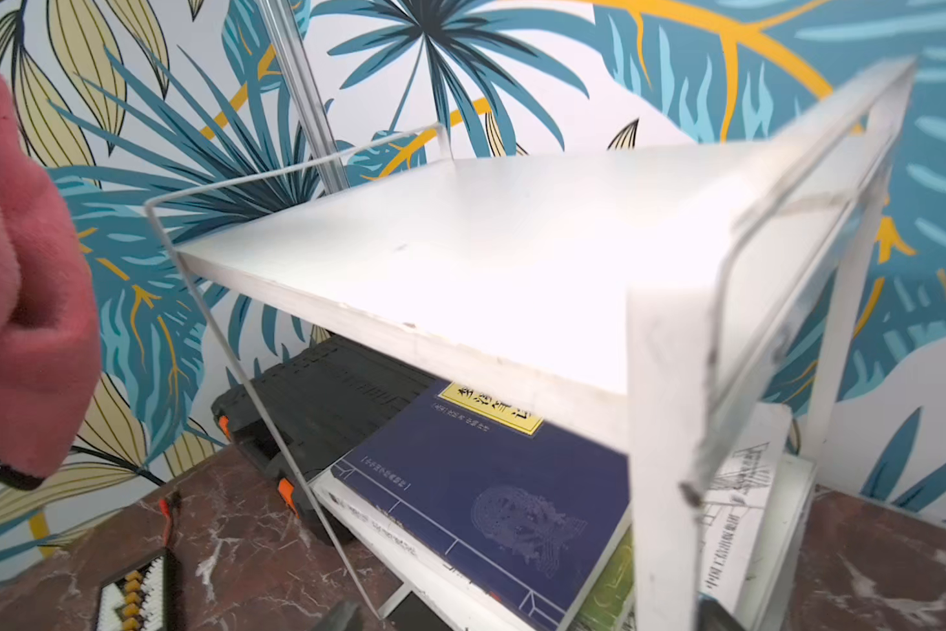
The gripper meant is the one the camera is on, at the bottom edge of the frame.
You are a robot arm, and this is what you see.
| TCP to the blue book seen at 509,493 along tool axis | 5in |
| viewer distance to the fluffy pink cloth seen at 5,315 | 6in |
| side shift to align with the fluffy pink cloth seen at 5,315 | left 7in |
| Wrist image vertical direction from the tool axis for the fluffy pink cloth seen at 5,315 | up |
